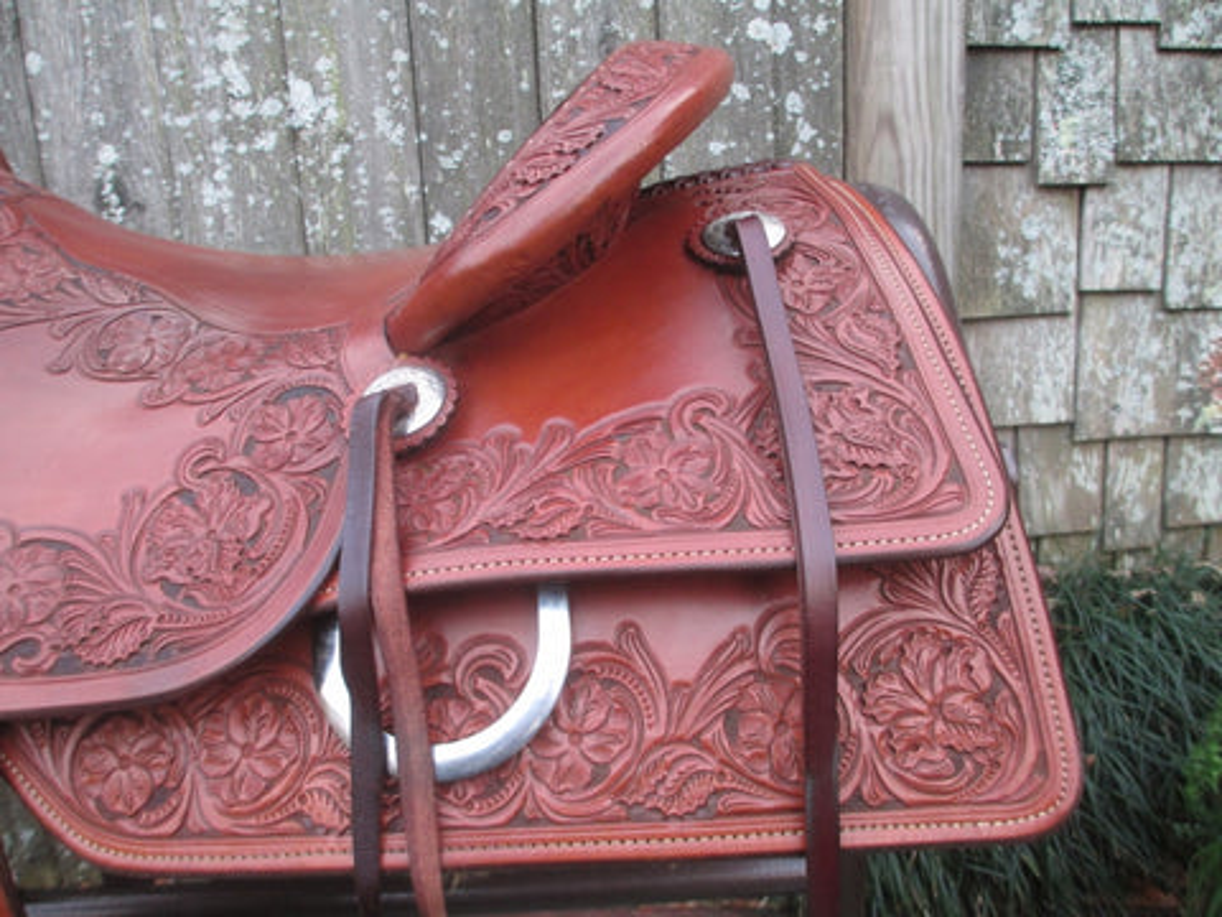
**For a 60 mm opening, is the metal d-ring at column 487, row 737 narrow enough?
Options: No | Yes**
No

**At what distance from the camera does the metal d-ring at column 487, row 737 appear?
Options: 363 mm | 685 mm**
363 mm

